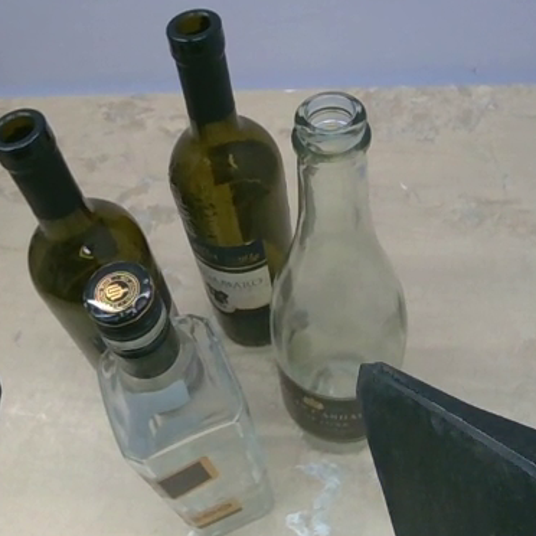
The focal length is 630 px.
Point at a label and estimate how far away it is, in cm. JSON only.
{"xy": [326, 417], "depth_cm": 40.5}
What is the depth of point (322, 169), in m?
0.262
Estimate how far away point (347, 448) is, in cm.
45.9
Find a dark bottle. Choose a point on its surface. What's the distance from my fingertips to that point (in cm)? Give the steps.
Where the fingertips would meet: pixel (176, 374), depth ~ 14.6 cm
Dark bottle: pixel (88, 237), depth ~ 35.0 cm
Ahead = object depth - fingertip depth = 35.0 - 14.6 = 20.4 cm
Right of the fingertips ~ -5.2 cm
Down from the fingertips ~ -2.6 cm
Total distance = sqrt(ahead**2 + right**2 + down**2) = sqrt(20.4**2 + (-5.2)**2 + (-2.6)**2) = 21.2 cm
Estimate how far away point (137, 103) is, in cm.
74.8
